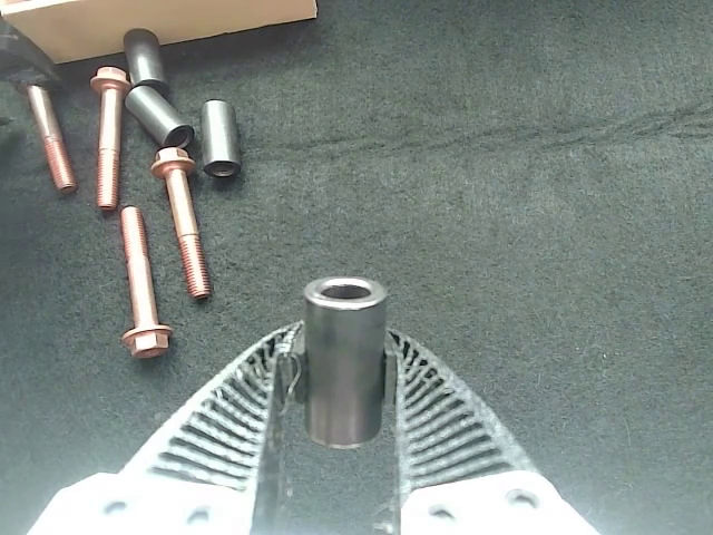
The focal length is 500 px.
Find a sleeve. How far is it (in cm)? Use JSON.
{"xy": [345, 386], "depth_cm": 11.4}
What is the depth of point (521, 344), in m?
0.223
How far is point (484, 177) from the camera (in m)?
0.249
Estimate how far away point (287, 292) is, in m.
0.240
